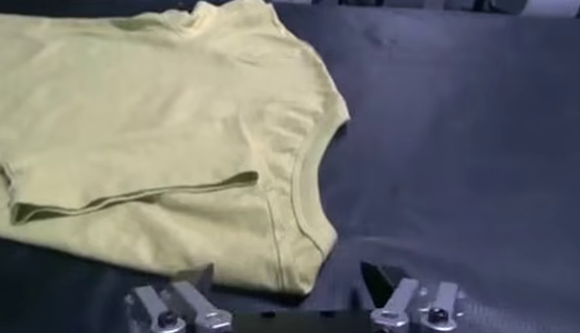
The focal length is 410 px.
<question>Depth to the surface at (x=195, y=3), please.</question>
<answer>about 22.7 inches</answer>
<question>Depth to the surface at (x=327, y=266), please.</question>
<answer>about 9.9 inches</answer>
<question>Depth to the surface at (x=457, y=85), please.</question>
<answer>about 15.9 inches</answer>
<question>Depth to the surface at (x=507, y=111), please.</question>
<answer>about 14.6 inches</answer>
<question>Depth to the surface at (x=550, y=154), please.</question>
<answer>about 12.9 inches</answer>
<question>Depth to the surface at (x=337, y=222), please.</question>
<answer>about 10.9 inches</answer>
